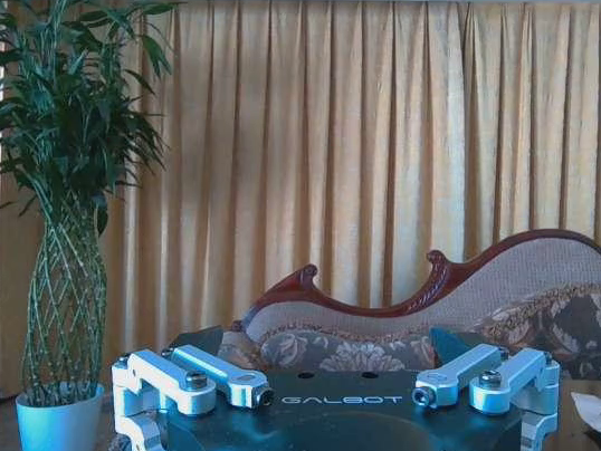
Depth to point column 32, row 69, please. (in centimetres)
Estimated at 171.3 cm.

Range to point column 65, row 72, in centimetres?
173.4 cm or so.

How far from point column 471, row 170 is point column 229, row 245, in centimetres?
Estimated: 144.4 cm.

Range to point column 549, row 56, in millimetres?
It's roughly 2486 mm from the lens.

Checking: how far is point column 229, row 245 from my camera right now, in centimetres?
Roughly 254.6 cm.

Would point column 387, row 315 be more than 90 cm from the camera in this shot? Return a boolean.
true

